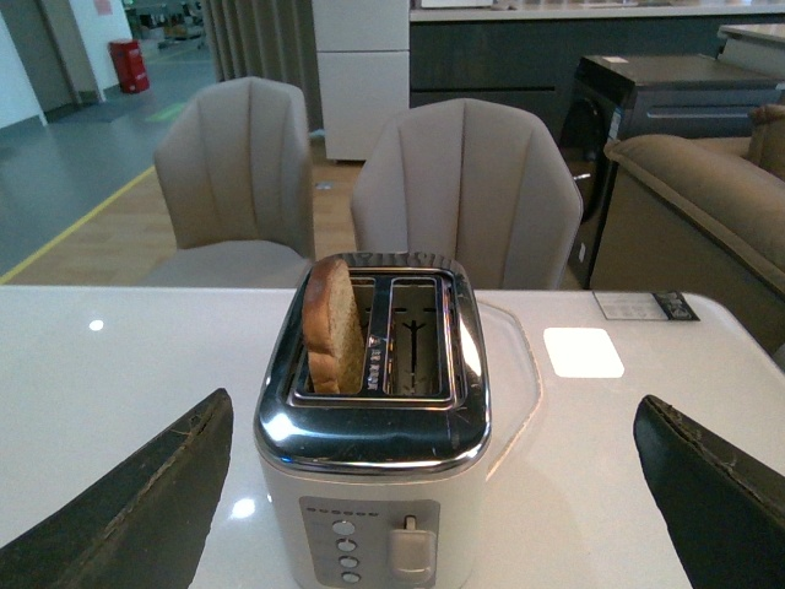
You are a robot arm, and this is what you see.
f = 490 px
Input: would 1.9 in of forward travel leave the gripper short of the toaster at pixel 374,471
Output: Yes
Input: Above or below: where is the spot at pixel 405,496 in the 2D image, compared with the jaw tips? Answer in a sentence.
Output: In the 2D image, the spot at pixel 405,496 is below the jaw tips.
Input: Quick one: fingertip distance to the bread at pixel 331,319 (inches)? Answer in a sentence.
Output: The separation between the fingertips and the bread at pixel 331,319 measures 9.5 in.
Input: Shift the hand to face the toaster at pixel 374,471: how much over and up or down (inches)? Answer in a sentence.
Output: The in-plane displacement between the gripper axis and the toaster at pixel 374,471 amounts to 0.7 in to the left and 5.9 in down.
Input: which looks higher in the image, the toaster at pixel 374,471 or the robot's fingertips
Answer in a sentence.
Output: The robot's fingertips are higher in the image.
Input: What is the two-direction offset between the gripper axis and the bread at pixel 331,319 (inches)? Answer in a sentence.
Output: The in-plane displacement from the gripper axis to the bread at pixel 331,319 amounts to 2.0 in to the left and 4.3 in down.
